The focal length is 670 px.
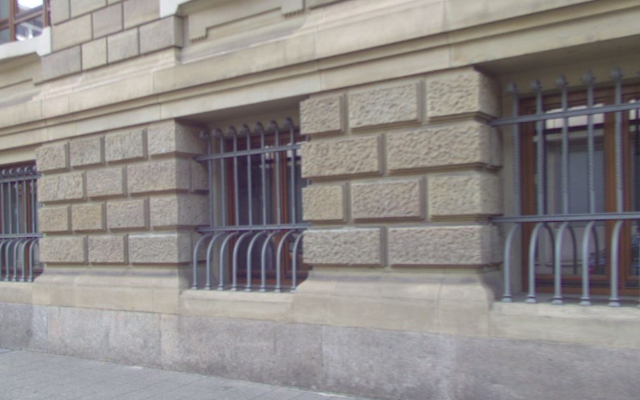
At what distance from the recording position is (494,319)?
526 centimetres

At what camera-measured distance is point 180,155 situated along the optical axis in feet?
23.8

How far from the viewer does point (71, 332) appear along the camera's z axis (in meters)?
7.89

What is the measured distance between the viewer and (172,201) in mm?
7166

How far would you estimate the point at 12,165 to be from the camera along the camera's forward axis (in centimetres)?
921

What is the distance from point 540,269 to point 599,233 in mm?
843

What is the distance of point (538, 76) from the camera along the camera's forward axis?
19.2 feet

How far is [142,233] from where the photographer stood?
7462 millimetres

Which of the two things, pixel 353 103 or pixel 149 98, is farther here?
pixel 149 98

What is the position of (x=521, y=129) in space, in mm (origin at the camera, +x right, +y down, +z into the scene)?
(1670, -565, 6024)

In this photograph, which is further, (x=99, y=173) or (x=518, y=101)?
(x=99, y=173)

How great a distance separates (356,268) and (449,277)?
2.76ft

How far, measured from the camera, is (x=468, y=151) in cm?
550

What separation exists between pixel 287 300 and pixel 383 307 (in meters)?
0.99

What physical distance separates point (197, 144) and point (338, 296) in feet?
8.34

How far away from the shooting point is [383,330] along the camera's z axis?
5714 millimetres

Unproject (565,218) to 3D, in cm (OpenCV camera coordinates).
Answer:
(188, 15, 556)

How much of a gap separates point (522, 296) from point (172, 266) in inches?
141

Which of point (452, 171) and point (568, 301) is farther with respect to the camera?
point (452, 171)

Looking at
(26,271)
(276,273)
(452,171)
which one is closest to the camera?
(452,171)

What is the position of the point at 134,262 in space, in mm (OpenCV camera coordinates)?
(-2111, 689, 7462)

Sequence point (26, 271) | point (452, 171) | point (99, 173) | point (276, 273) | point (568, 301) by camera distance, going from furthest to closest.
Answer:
point (26, 271), point (99, 173), point (276, 273), point (452, 171), point (568, 301)

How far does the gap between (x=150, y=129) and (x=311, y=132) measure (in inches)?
69.9
